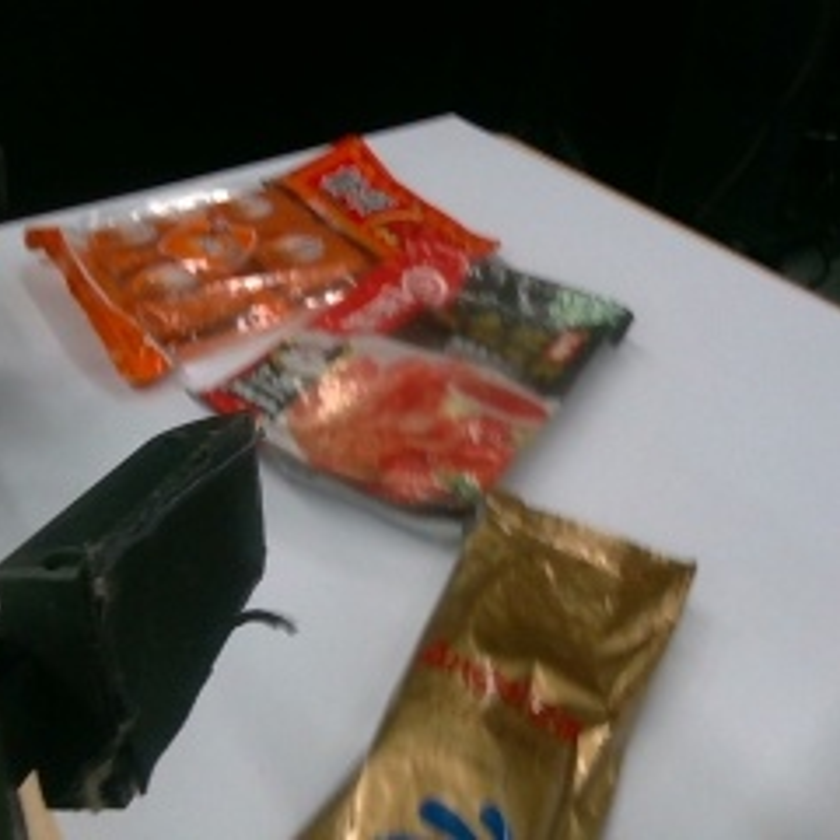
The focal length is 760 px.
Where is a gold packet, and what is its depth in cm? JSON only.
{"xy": [491, 761], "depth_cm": 23.6}
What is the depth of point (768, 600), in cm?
32.5
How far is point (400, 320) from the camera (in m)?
0.409
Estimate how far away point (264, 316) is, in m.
0.439
